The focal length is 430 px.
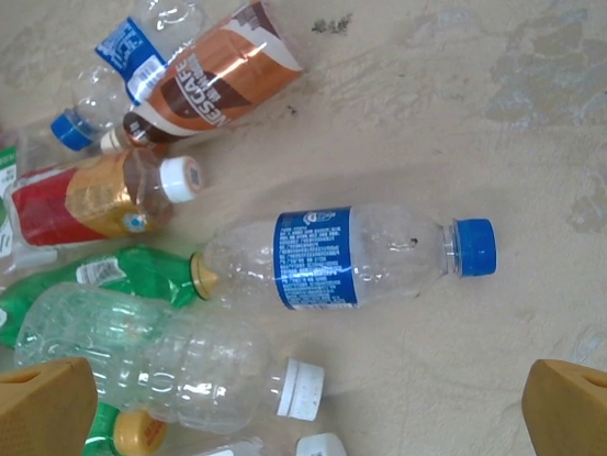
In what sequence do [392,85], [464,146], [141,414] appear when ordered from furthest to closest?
[392,85], [464,146], [141,414]

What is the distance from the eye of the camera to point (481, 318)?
24.3 cm

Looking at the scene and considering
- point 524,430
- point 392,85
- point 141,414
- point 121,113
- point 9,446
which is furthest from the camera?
point 121,113

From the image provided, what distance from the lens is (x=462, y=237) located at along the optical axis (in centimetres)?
21.9

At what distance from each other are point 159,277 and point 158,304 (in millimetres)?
39

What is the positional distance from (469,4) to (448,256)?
0.614 ft

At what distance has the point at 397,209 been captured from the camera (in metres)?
0.228

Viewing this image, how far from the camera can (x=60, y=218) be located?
0.950 feet

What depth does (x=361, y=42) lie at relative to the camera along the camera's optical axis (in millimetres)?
314

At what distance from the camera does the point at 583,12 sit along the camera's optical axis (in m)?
0.268

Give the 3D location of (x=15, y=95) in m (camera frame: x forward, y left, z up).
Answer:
(0.423, 0.284, 0.131)

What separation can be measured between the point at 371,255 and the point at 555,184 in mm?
123

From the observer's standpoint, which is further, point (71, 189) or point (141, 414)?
point (71, 189)

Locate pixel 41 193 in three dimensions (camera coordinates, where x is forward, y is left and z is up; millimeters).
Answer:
(290, 177, 23)

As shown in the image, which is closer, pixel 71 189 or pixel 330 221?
pixel 330 221

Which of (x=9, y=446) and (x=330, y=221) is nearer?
(x=9, y=446)

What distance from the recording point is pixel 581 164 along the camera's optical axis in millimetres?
246

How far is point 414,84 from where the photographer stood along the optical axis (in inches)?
11.50

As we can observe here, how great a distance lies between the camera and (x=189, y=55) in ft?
0.931

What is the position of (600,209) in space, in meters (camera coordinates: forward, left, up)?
(0.237, -0.165, 0.010)

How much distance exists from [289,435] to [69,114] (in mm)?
295

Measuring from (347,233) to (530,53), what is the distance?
17.4 centimetres
